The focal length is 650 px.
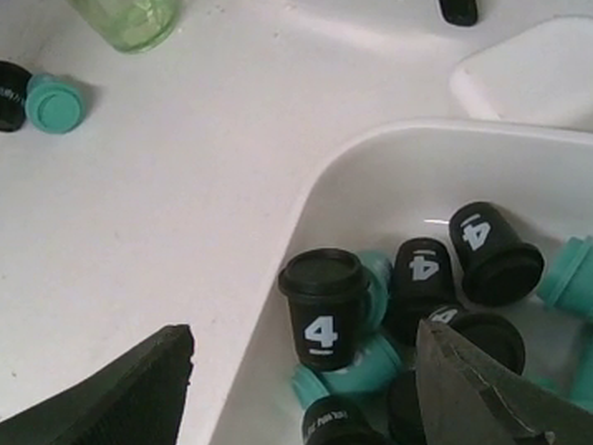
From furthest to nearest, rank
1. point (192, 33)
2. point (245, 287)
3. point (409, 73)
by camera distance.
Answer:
point (192, 33), point (409, 73), point (245, 287)

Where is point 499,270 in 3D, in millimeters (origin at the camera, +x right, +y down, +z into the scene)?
(84, 20, 269)

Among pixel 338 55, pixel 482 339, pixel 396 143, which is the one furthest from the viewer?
pixel 338 55

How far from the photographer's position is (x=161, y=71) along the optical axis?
453mm

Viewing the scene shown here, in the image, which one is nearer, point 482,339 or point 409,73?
point 482,339

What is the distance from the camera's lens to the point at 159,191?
0.40 metres

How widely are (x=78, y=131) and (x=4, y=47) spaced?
0.14m

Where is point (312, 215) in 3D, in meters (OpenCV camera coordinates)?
(0.007, -0.003, 0.278)

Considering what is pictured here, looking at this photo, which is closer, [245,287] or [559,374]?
[559,374]

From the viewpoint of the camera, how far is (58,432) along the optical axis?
84 mm

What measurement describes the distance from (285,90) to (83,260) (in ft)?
0.53

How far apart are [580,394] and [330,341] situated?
0.10 m

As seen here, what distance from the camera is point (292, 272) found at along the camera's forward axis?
0.840 ft

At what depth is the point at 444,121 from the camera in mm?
280

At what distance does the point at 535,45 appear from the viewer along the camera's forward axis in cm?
31.5

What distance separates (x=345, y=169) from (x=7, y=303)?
227 mm

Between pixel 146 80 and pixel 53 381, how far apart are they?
0.21 metres

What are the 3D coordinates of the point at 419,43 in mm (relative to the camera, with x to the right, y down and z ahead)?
(74, -107, 396)

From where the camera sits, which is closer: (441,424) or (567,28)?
(441,424)

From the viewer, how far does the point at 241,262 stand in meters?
0.35

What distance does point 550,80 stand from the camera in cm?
30.3

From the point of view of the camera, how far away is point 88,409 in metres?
0.09

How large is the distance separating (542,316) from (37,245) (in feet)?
0.96
